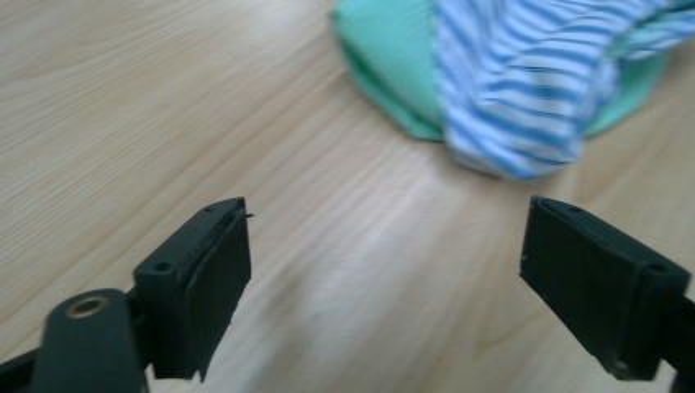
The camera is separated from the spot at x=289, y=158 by 6 inches.
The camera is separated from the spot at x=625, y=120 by 6 inches.
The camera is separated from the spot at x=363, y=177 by 6 inches.
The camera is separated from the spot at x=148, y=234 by 5 inches.
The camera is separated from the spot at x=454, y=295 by 5 inches.
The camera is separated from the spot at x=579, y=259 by 3 inches.
